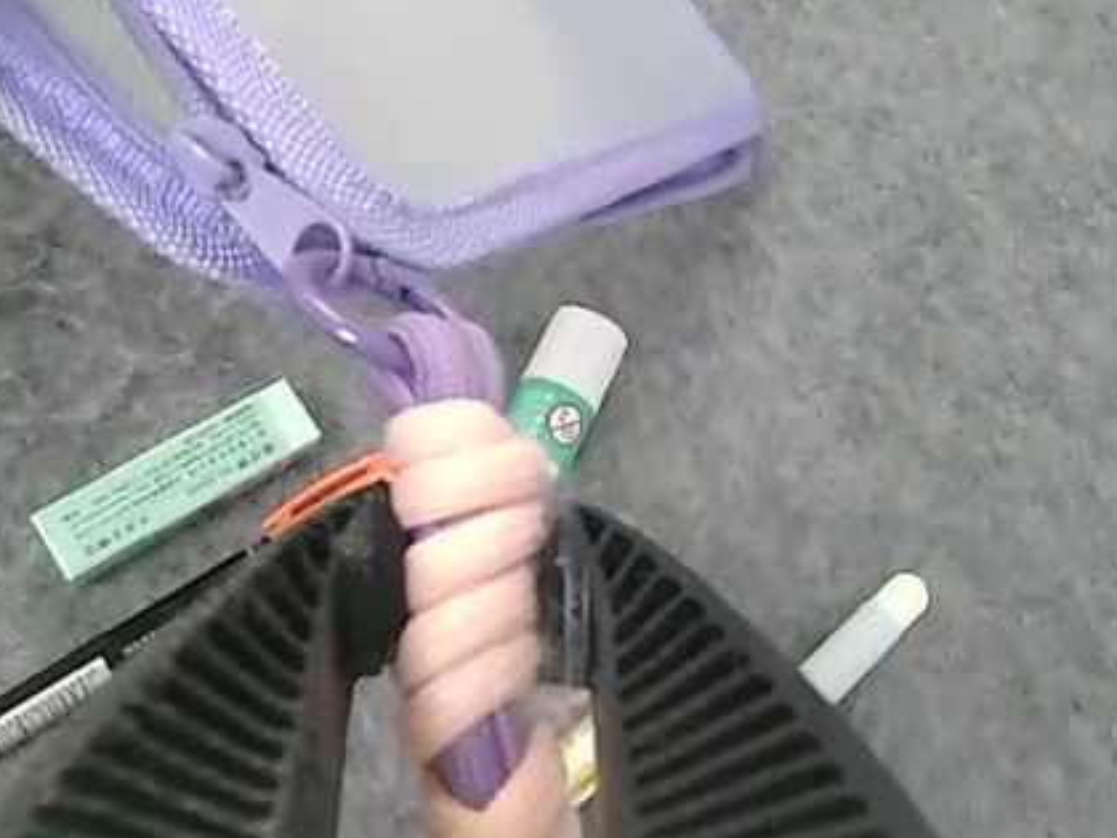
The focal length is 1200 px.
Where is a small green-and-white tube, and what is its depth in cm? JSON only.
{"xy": [559, 387], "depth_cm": 28.6}
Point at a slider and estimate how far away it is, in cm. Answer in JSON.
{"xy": [235, 176], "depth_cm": 15.5}
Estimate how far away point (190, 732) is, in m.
0.090
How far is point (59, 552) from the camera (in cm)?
24.1
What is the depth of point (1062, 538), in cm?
34.2
